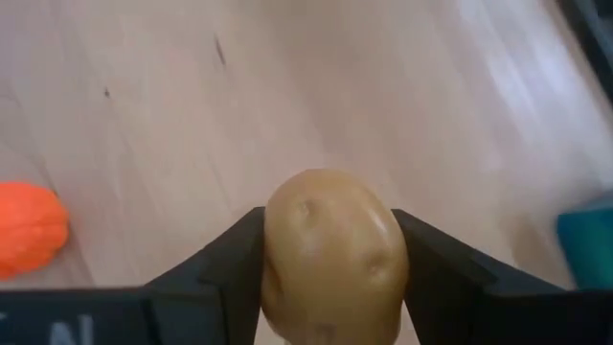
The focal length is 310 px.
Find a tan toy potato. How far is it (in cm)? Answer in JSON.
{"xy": [335, 248], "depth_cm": 8.3}
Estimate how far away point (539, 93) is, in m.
0.386
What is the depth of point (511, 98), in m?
0.368
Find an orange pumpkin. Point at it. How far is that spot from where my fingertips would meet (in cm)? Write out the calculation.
Where the fingertips would meet: pixel (336, 223), depth ≈ 10.9 cm
Orange pumpkin: pixel (33, 211), depth ≈ 17.2 cm
Ahead = object depth - fingertip depth = 17.2 - 10.9 = 6.3 cm
Right of the fingertips ≈ -16.3 cm
Down from the fingertips ≈ 0.4 cm
Straight-line distance = sqrt(ahead^2 + right^2 + down^2) = sqrt(6.3^2 + (-16.3)^2 + 0.4^2) = 17.5 cm
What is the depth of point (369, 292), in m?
0.082
